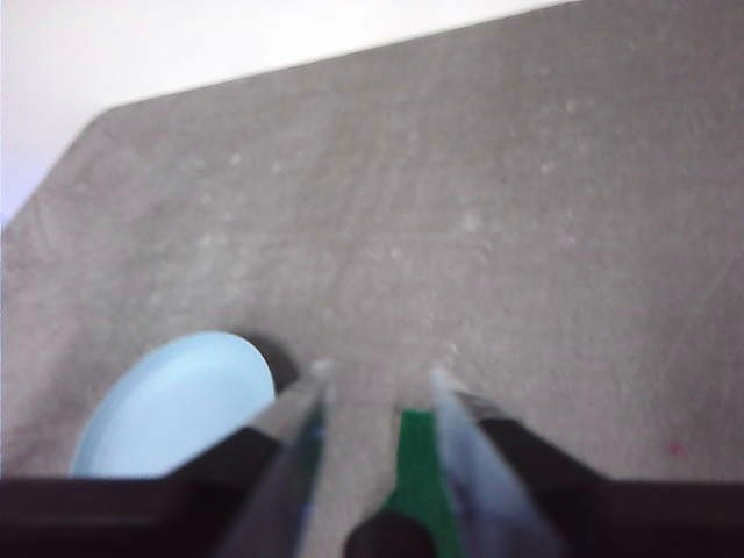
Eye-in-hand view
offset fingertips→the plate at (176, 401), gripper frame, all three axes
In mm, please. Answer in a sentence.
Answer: Move 187 millimeters to the left, 208 millimeters down and 293 millimeters forward.
